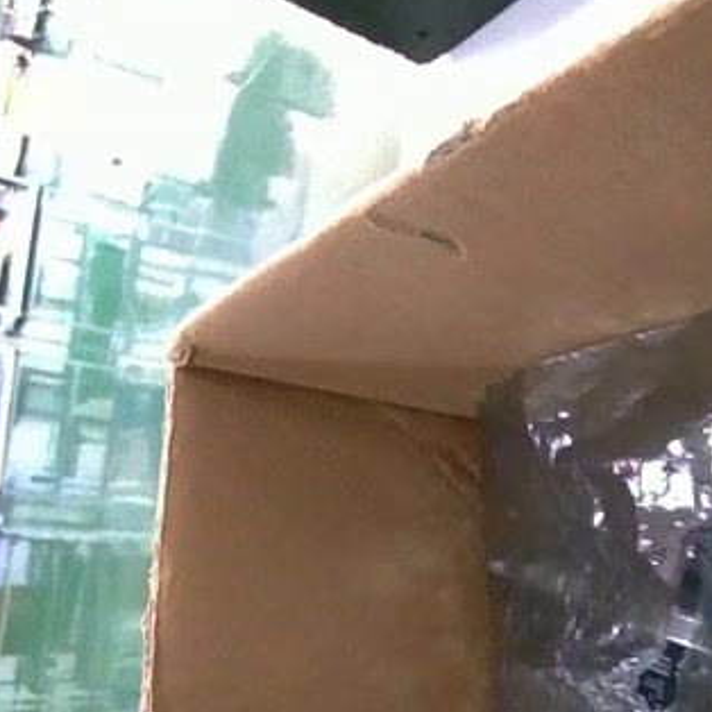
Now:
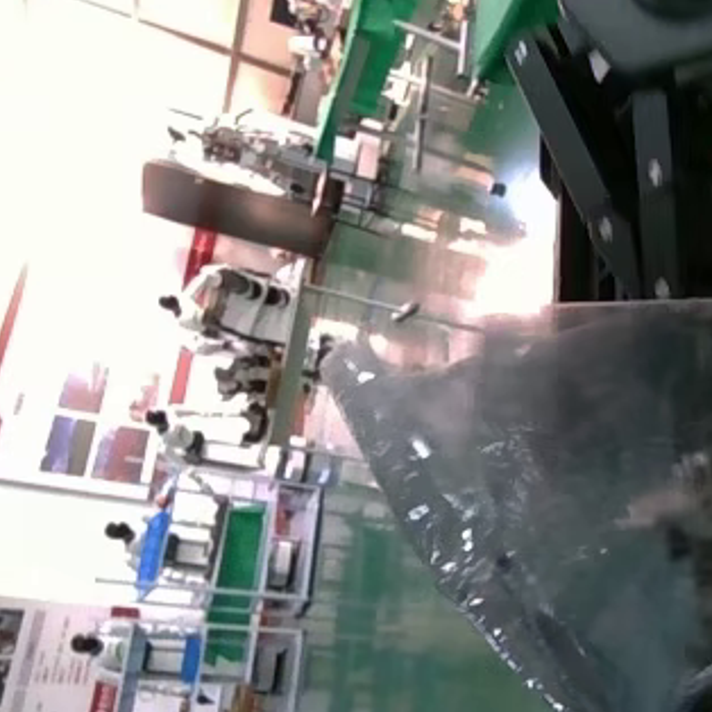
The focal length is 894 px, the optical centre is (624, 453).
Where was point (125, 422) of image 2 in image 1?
out of view
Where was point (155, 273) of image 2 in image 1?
out of view
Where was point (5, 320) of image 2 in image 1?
out of view
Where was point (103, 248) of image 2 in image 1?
out of view
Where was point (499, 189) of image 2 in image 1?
out of view
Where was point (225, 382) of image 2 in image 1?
out of view
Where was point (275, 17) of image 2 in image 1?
out of view
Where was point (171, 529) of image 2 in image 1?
out of view
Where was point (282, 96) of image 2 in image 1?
out of view
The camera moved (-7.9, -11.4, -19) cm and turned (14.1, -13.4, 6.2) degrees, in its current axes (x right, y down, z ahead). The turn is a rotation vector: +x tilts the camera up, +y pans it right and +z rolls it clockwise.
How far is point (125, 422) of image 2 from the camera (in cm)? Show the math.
Match in image 1: out of view, so can't triangulate
Depth ≈ 692.7 cm
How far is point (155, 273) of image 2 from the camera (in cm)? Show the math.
Match in image 1: out of view, so can't triangulate
Depth ≈ 723.3 cm
